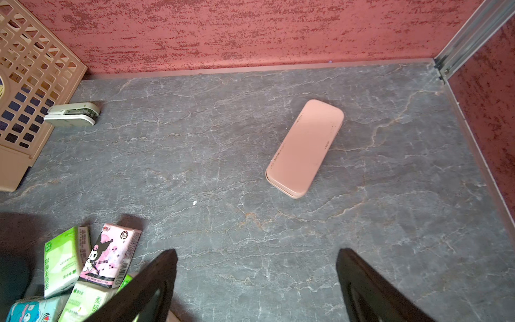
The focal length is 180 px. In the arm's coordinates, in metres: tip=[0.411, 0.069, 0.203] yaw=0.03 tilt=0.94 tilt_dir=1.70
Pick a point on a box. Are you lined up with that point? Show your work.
Box: pixel (67, 251)
Going straight down, the gripper lands at: (271, 257)
Gap right in the picture ≈ -0.304 m
Gap up in the picture ≈ 0.004 m
Picture right, in the arm's axes = (cos(yaw), sin(yaw)) = (cos(0.03), sin(0.03)) = (1.000, 0.030)
Picture up, in the arm's axes = (-sin(yaw), cos(yaw)) = (-0.030, 1.000)
Move = gap right * picture right + gap up * picture up = -0.304 * (1.000, 0.030) + 0.004 * (-0.030, 1.000) = (-0.304, -0.005) m
Target = tip + move = (0.411, 0.069) + (-0.304, -0.005) = (0.107, 0.064) m
Distance to move = sqrt((-0.304)^2 + (-0.005)^2) = 0.304 m
Lined up (within 0.02 m)? 0.304 >= 0.02, so no
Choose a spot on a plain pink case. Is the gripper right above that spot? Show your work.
Plain pink case: pixel (295, 162)
Going straight down, the gripper lands at: (271, 257)
Gap right in the picture ≈ 0.044 m
Gap up in the picture ≈ 0.124 m
Picture right, in the arm's axes = (cos(yaw), sin(yaw)) = (cos(0.03), sin(0.03)) = (1.000, 0.030)
Picture up, in the arm's axes = (-sin(yaw), cos(yaw)) = (-0.030, 1.000)
Move = gap right * picture right + gap up * picture up = 0.044 * (1.000, 0.030) + 0.124 * (-0.030, 1.000) = (0.040, 0.125) m
Target = tip + move = (0.411, 0.069) + (0.040, 0.125) = (0.451, 0.194) m
Distance to move = sqrt(0.040^2 + 0.125^2) = 0.131 m
Lined up (within 0.02 m)? 0.131 >= 0.02, so no
